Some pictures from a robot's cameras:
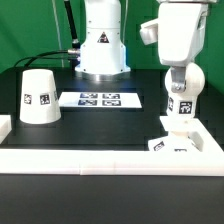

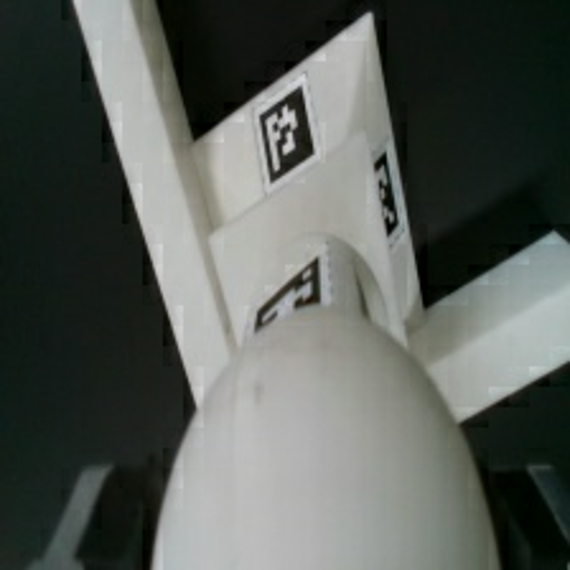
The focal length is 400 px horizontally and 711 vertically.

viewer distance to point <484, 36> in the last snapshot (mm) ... 181
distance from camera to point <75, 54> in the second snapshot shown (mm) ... 187
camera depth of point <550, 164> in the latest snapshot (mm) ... 191
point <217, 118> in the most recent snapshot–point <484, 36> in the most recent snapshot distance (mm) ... 124
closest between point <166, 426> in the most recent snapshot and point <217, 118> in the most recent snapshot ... point <217, 118> in the most recent snapshot
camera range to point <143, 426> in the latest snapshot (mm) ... 224
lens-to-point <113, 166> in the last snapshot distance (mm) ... 197
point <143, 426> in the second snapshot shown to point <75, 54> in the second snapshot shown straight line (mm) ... 112
